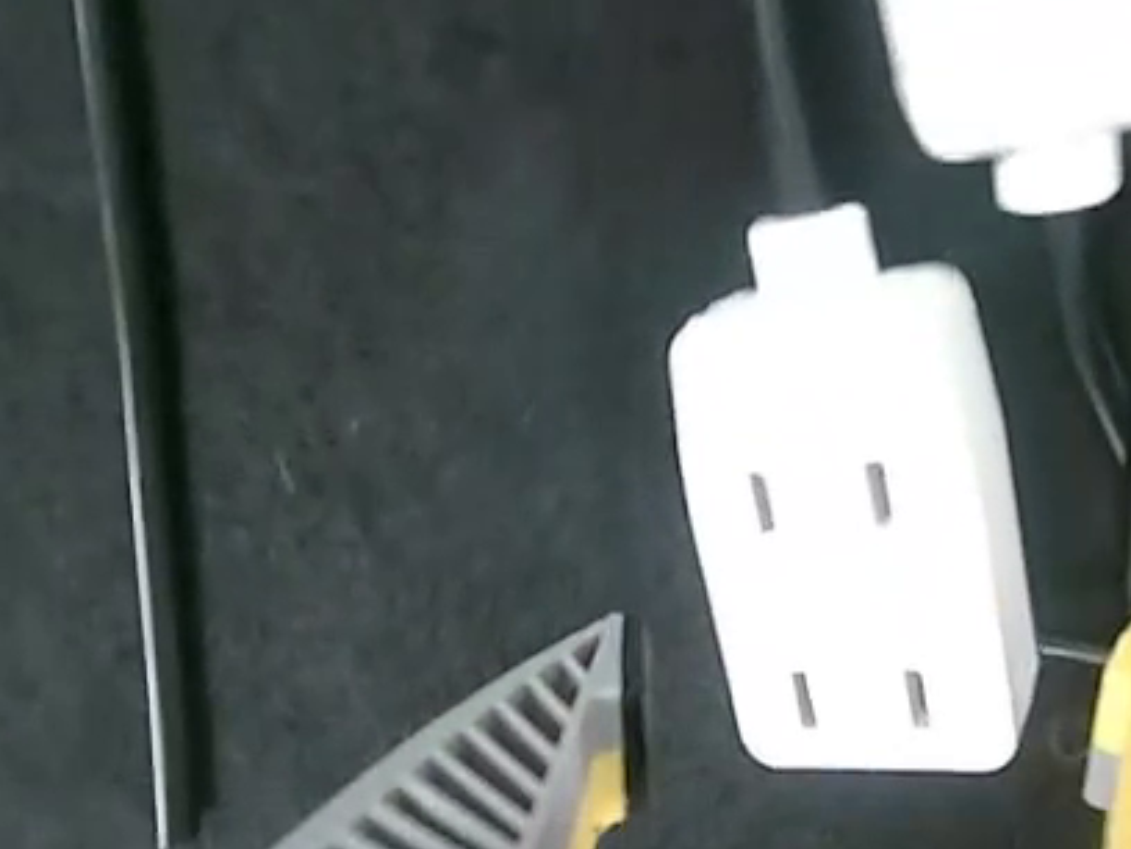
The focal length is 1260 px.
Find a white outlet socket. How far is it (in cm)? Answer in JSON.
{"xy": [849, 478], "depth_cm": 12.1}
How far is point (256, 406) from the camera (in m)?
0.141
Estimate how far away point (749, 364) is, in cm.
12.0
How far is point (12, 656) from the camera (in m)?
0.152
